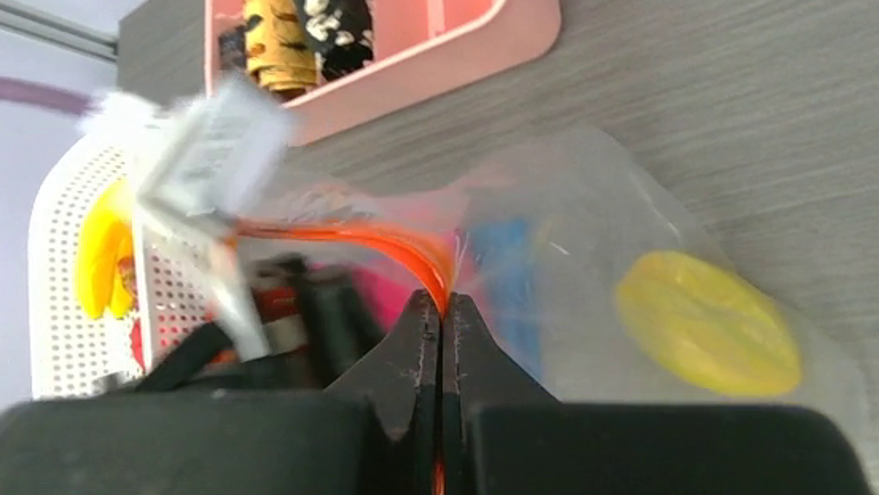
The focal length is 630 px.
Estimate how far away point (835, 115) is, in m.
0.324
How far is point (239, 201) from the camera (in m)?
0.158
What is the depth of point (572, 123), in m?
0.415
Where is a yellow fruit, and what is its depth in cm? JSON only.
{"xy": [693, 315], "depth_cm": 35.6}
